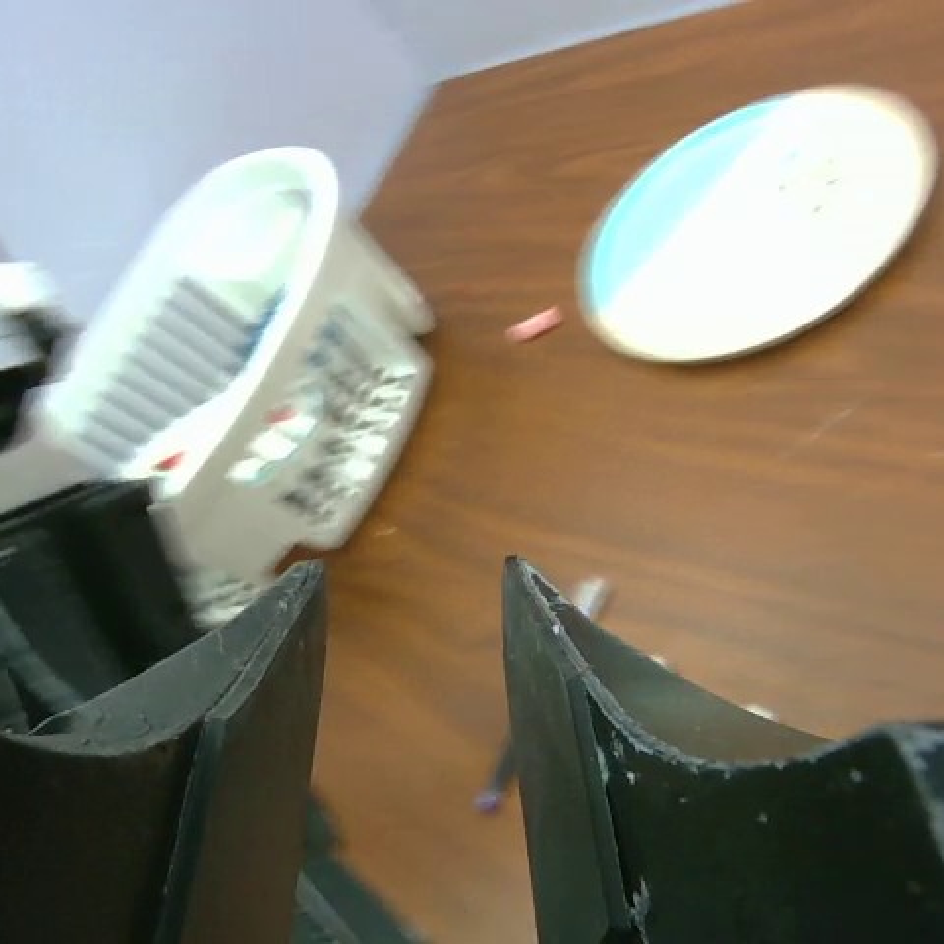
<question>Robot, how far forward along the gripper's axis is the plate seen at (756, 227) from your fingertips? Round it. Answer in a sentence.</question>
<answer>Along the gripper's pointing direction, the plate seen at (756, 227) lies ahead of the fingertips by 35 centimeters.</answer>
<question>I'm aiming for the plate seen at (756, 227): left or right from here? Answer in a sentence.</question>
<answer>With respect to the fingers, the plate seen at (756, 227) is located on the right.</answer>
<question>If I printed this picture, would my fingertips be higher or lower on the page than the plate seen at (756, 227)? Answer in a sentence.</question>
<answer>The fingertips are lower in the picture.</answer>
